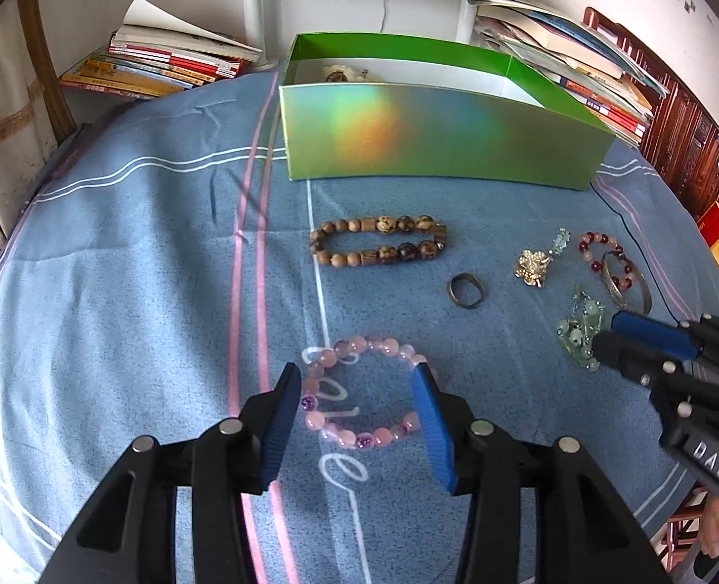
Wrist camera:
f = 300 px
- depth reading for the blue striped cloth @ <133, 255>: 16 centimetres
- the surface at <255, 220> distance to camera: 18 centimetres
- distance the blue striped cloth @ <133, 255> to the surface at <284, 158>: 13 centimetres
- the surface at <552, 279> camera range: 17 centimetres
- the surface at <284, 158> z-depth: 22 centimetres
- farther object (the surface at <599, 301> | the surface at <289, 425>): The surface at <599, 301>
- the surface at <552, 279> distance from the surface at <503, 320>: 5 centimetres
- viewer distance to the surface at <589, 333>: 14 centimetres
